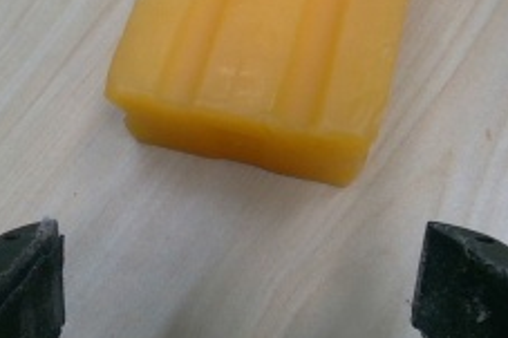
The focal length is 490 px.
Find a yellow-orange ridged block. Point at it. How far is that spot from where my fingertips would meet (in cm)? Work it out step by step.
Where the fingertips would meet: at (238, 251), depth ≈ 11.4 cm
Yellow-orange ridged block: at (251, 74), depth ≈ 12.1 cm
Ahead = object depth - fingertip depth = 12.1 - 11.4 = 0.7 cm
Right of the fingertips ≈ 0.4 cm
Down from the fingertips ≈ -4.4 cm
Distance = √(ahead² + right² + down²) = √(0.7² + 0.4² + (-4.4)²) = 4.5 cm
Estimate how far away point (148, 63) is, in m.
0.126
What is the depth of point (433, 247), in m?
0.092
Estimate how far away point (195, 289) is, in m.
0.137
